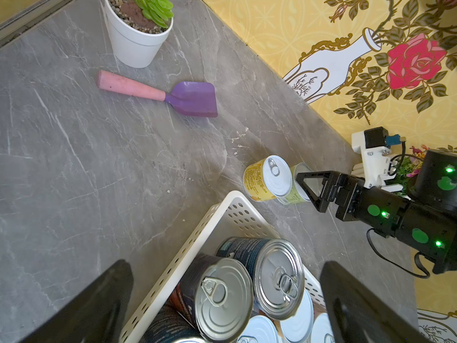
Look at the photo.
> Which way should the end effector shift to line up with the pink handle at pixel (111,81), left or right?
Left
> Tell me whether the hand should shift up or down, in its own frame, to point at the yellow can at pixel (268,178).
Down
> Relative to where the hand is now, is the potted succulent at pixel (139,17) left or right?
Left
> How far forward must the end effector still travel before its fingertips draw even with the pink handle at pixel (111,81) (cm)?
24.7 centimeters
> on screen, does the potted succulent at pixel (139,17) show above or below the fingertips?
Above
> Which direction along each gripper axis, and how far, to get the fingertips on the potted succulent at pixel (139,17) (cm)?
Left: 12.0 centimeters, up: 12.9 centimeters, forward: 27.7 centimeters
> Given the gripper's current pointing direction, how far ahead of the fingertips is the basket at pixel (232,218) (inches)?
8.0 inches
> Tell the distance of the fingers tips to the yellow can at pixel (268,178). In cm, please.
27.8 centimeters
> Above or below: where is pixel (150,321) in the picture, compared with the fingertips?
Below
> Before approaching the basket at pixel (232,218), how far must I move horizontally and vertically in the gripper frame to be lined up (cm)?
Right: 1.7 centimeters, down: 15.4 centimeters
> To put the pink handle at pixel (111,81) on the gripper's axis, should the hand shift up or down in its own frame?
Up
